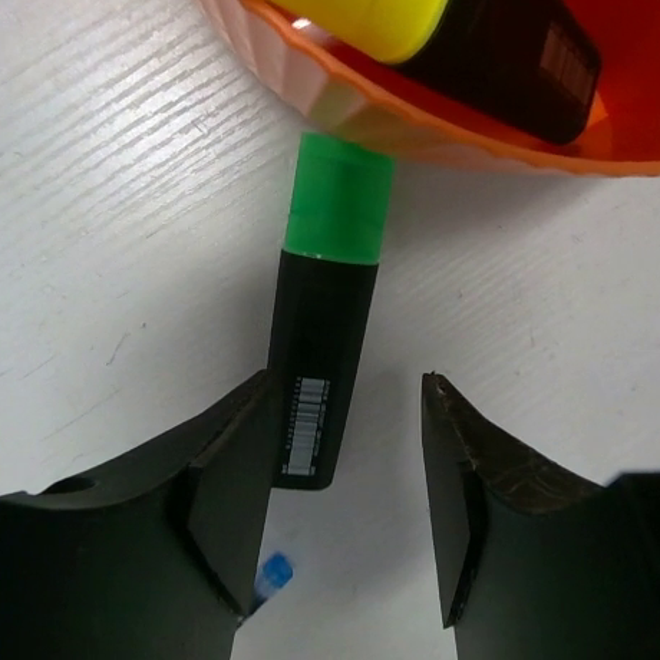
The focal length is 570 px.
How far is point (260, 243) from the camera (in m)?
0.164
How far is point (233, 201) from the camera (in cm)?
15.9
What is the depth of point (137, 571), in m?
0.063
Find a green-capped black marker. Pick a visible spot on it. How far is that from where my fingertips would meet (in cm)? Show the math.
Where the fingertips would meet: at (349, 384), depth ≈ 14.9 cm
Green-capped black marker: at (340, 201), depth ≈ 14.7 cm
Ahead = object depth − fingertip depth = 14.7 − 14.9 = -0.2 cm
Right of the fingertips ≈ -0.2 cm
Down from the fingertips ≈ -4.8 cm
Total distance = √(ahead² + right² + down²) = √((-0.2)² + (-0.2)² + (-4.8)²) = 4.8 cm
